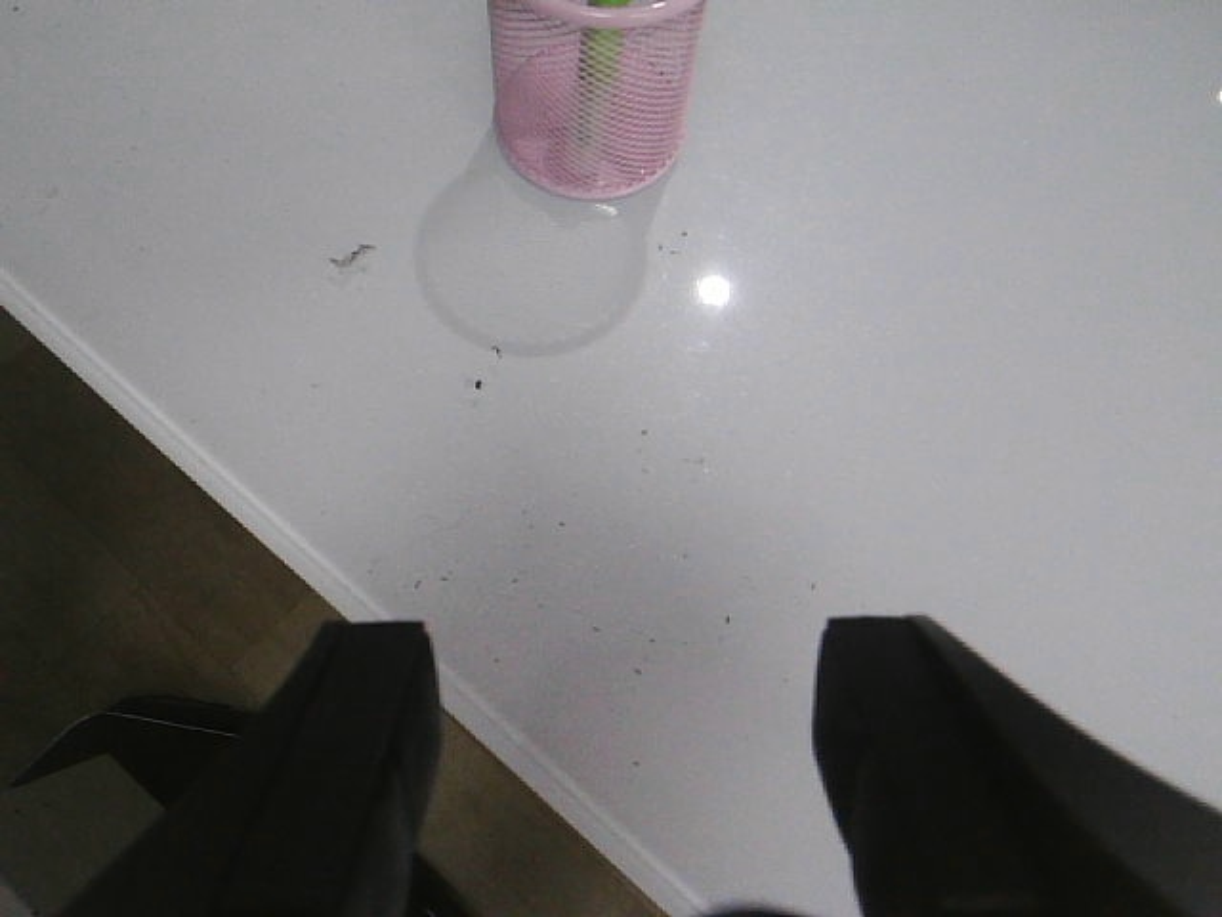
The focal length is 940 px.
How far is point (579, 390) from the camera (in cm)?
35.9
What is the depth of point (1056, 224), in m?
0.404
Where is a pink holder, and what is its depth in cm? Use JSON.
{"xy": [592, 77], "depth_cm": 32.6}
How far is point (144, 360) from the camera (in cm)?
35.1
